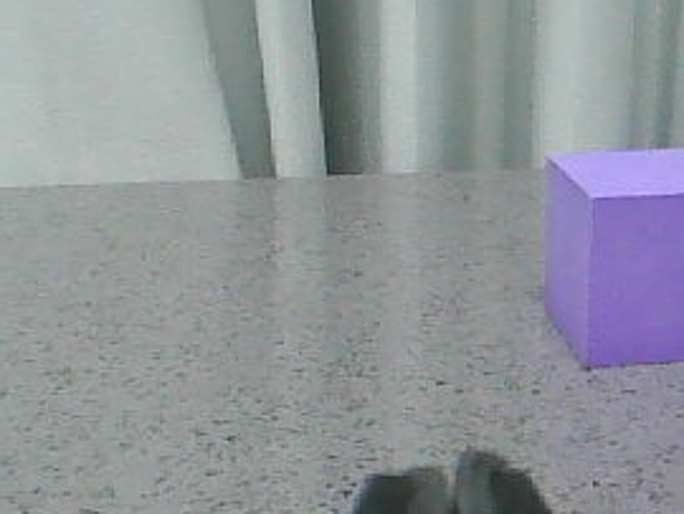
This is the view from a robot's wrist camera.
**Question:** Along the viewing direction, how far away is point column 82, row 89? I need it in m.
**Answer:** Approximately 0.647 m.

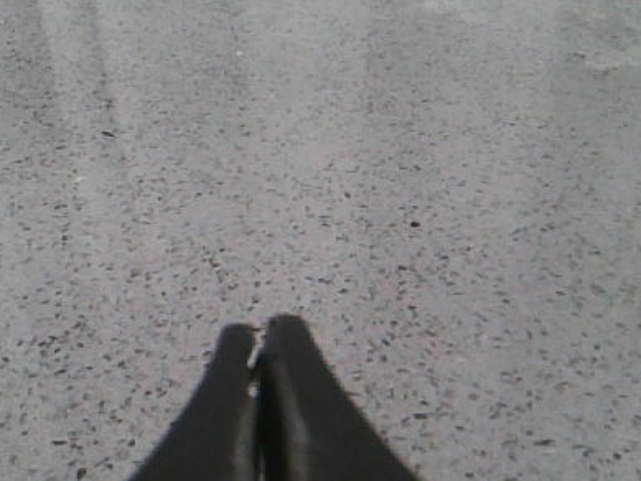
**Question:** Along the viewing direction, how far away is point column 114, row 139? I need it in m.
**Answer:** Approximately 0.311 m.

